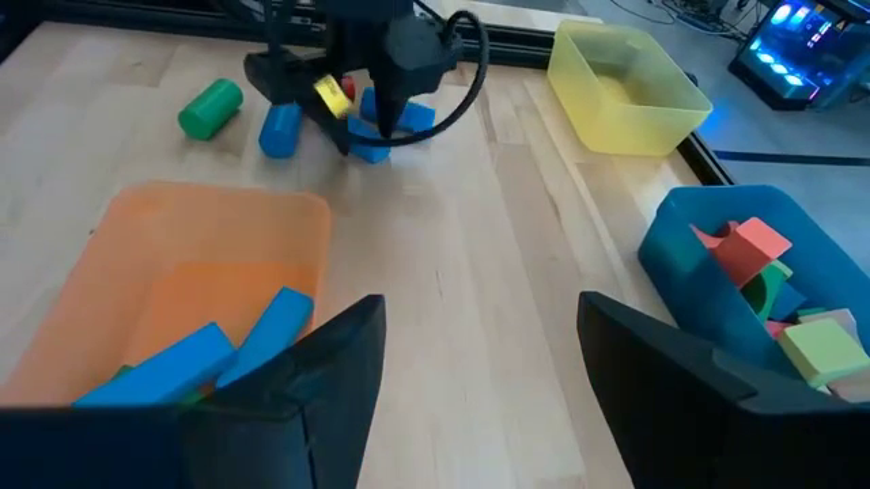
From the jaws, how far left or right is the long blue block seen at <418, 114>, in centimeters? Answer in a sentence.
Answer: The left-right offset of the long blue block seen at <418, 114> with respect to the end effector is 2.6 centimeters left.
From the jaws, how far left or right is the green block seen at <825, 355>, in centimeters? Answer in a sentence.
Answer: The left-right offset of the green block seen at <825, 355> with respect to the end effector is 21.3 centimeters right.
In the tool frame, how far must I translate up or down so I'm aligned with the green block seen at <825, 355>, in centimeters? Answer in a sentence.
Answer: The gripper's vertical error to the green block seen at <825, 355>, expressed in its own frame, is 9.2 centimeters down.
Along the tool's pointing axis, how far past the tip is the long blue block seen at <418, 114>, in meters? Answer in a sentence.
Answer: In the gripper's forward direction, the gap from the tips to the long blue block seen at <418, 114> measures 0.360 meters.
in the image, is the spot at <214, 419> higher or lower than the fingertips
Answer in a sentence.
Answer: In the image, the spot at <214, 419> appears lower than the fingertips.
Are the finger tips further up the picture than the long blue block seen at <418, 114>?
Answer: No.
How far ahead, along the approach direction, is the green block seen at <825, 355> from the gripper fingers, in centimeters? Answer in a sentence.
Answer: The fingertips would draw even with the green block seen at <825, 355> after a forward move of 11.4 centimeters.
